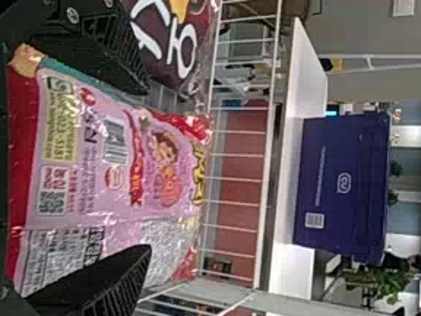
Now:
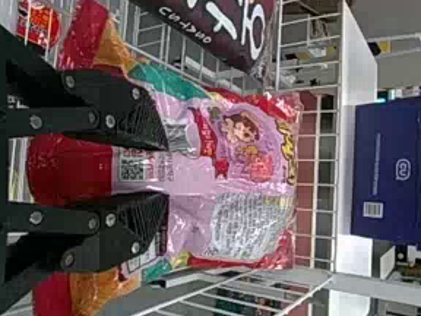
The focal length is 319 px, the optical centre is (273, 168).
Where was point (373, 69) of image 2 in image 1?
[323, 85]
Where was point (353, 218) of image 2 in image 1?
[295, 229]
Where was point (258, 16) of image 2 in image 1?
[188, 36]
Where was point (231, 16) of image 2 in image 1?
[156, 36]
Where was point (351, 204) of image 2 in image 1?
[294, 215]
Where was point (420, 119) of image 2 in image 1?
[362, 136]
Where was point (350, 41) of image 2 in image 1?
[300, 58]
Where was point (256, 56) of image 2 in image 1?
[185, 74]
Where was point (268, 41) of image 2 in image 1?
[201, 60]
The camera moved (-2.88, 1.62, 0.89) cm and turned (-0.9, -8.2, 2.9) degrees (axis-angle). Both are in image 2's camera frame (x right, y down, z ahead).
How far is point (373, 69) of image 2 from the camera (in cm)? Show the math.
In image 1: (323, 85)
Lens distortion: small
Without the rotation = (323, 85) rotated by (0.9, 8.2, -2.9) degrees = (367, 73)
Parallax in x = 367 - 373 = -6 px, too small to triangulate
Depth by eye ~ 151.8 cm
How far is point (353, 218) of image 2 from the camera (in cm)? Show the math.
In image 1: (295, 229)
Lens distortion: small
Without the rotation = (295, 229) rotated by (0.9, 8.2, -2.9) degrees = (345, 223)
Parallax in x = 345 - 353 = -8 px, too small to triangulate
Depth by eye ~ 117.8 cm
